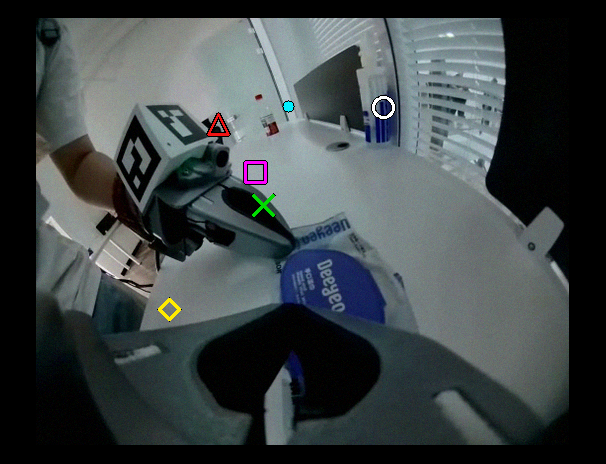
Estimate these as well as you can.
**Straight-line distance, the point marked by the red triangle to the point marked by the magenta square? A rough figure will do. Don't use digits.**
Two thousand two hundred nineteen millimetres.

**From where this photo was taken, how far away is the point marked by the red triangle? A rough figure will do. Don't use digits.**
One thousand seven hundred twenty-nine millimetres.

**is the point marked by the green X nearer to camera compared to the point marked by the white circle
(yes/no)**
Yes.

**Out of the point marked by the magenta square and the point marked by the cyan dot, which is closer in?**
The point marked by the magenta square.

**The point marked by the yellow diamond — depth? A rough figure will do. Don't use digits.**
One hundred fifty-nine millimetres.

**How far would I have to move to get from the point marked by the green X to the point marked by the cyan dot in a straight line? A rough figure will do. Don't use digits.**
Two thousand twenty millimetres.

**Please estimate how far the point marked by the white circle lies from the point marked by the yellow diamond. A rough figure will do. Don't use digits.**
Five hundred sixteen millimetres.

